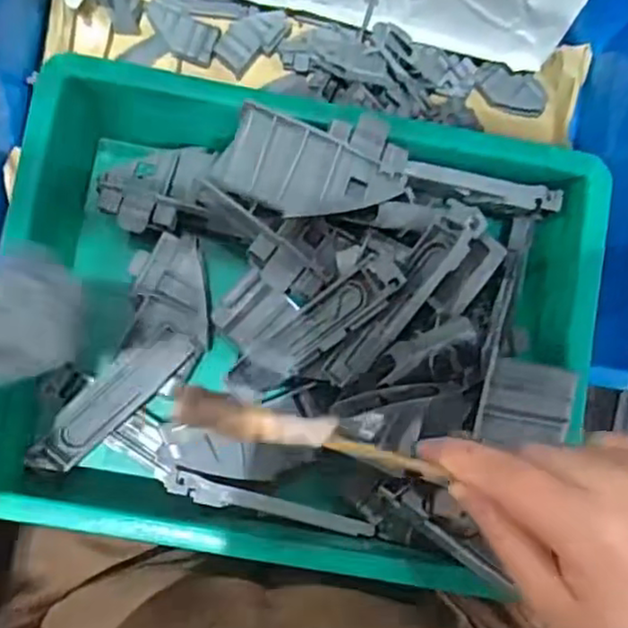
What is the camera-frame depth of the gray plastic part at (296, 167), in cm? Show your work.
Edge pixels: (216, 160), (407, 181)
True size parallel to the image plane ≈ 10.9 cm
Size in pixels = √((407 - 216)² + (181 - 160)²) = 192 px
Focal length ≈ 680 px
Distance from the camera = focal length × true size / size in pixels = 680 × 10.9 / 192 = 38.6 cm
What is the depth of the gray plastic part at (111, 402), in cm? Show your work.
Edge pixels: (35, 469), (181, 334)
True size parallel to the image plane ≈ 12.5 cm
Size in pixels = √((181 - 35)² + (469 - 334)²) = 199 px
Distance from the camera = focal length × true size / size in pixels = 680 × 12.5 / 199 = 42.7 cm
